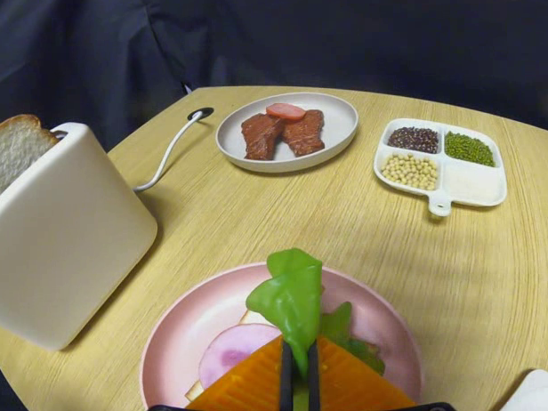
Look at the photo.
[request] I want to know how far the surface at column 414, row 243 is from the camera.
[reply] ~9.7 inches.
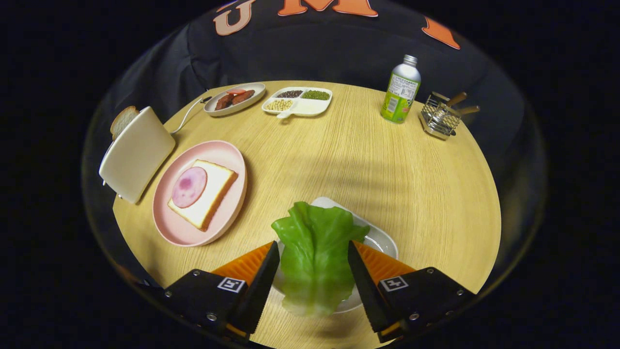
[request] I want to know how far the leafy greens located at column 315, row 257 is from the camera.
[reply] ~4.9 inches.
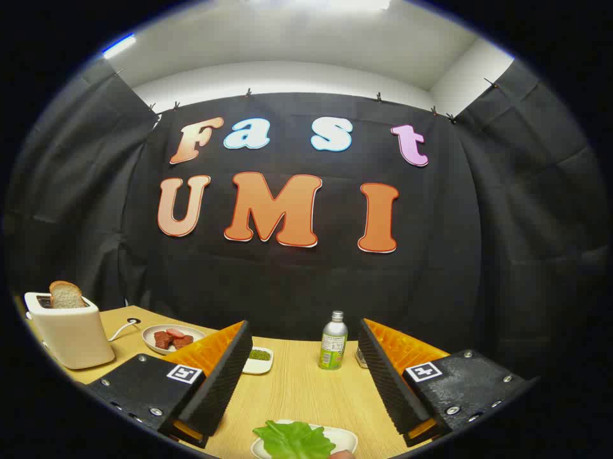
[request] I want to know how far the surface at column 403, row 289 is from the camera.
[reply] ~29.0 inches.
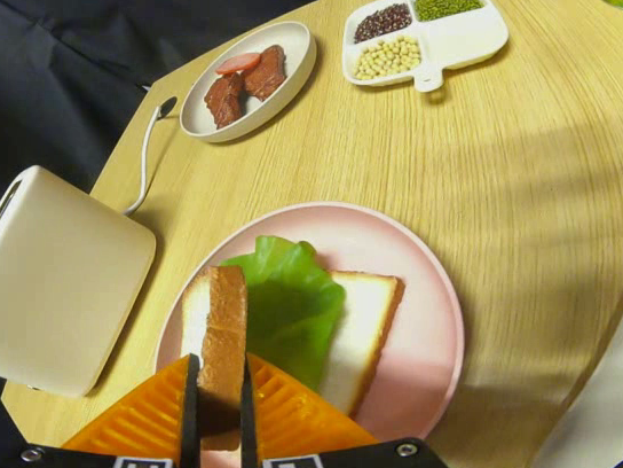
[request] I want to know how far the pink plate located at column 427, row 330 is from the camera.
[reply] ~7.0 inches.
